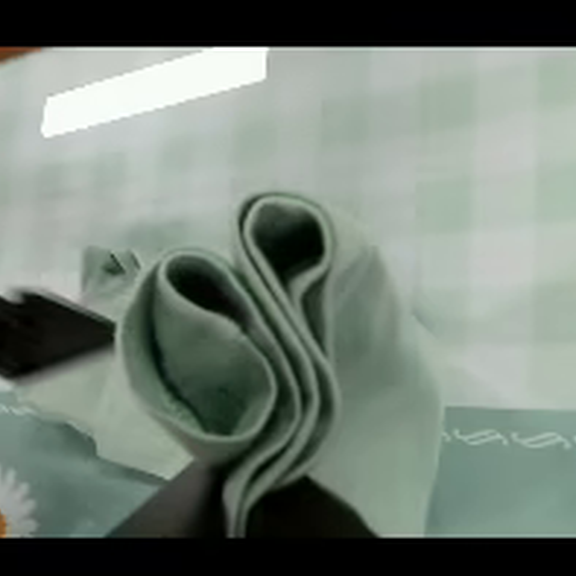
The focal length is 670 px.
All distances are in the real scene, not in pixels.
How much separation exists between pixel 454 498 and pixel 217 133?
0.344m

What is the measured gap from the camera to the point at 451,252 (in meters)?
0.462

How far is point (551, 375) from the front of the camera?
0.419 meters

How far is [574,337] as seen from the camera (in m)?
0.418

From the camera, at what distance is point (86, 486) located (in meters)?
0.557

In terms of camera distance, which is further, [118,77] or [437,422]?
[118,77]

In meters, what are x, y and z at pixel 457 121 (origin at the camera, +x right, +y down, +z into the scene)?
(0.115, -0.114, 0.480)

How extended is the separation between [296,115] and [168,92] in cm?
13.9

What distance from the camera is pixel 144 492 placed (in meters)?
0.527

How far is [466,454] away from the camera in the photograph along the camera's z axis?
1.411 ft

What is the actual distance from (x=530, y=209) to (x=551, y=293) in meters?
0.057

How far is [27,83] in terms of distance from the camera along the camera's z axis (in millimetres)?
702

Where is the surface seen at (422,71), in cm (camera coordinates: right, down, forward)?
(9.5, -15.4, 50.0)

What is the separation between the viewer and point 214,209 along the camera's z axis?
55.8 centimetres

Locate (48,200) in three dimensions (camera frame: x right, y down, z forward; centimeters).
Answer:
(-23.7, -8.7, 65.2)

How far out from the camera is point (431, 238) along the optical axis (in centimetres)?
47.1

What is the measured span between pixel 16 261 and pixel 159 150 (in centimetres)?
19.3

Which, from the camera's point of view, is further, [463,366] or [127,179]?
[127,179]

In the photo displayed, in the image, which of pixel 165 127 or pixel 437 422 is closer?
pixel 437 422

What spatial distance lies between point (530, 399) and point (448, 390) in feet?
0.160

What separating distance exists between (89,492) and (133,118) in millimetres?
341
